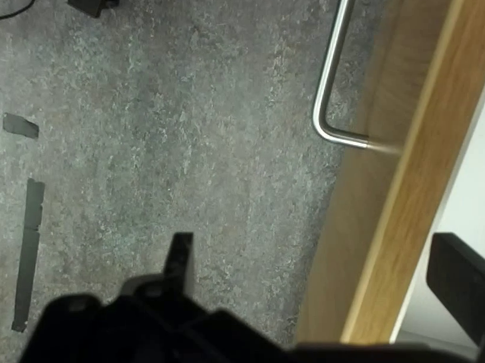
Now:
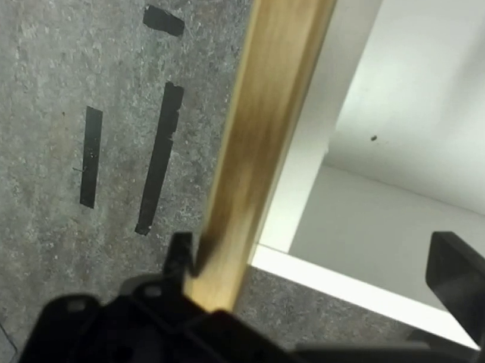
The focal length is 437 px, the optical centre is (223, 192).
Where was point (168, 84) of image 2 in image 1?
[29, 180]
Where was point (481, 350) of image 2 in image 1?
on the gripper
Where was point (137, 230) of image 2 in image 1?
[13, 327]
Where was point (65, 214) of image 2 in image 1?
out of view
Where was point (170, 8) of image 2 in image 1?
[25, 115]
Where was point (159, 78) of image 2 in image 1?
[21, 176]
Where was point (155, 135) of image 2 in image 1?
[22, 229]
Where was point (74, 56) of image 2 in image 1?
out of view
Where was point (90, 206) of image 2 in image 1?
out of view
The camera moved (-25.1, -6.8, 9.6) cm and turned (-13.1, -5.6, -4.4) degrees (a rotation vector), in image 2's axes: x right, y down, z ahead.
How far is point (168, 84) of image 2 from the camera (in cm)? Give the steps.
Match in image 1: (29, 180)
Lens distortion: small
Corrected for the turn = (29, 180) rotated by (13.1, 5.6, 4.4) degrees = (78, 67)
Disparity in x = 78 - 168 = -90 px
Pixels from centre = 78 - 223 = -145 px
Depth = (focal length · move right - pixels from centre · move ahead) / disparity = (437 · (-25.1) - (-145) · 9.6) / (-90) = (-10968.7 - (-1392)) / (-90) = -9576.7 / (-90) = 106.4 cm
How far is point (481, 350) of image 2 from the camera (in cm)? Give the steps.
Match in image 1: it moves with the camera, so can't triangulate
Estimated depth ≈ 8.6 cm
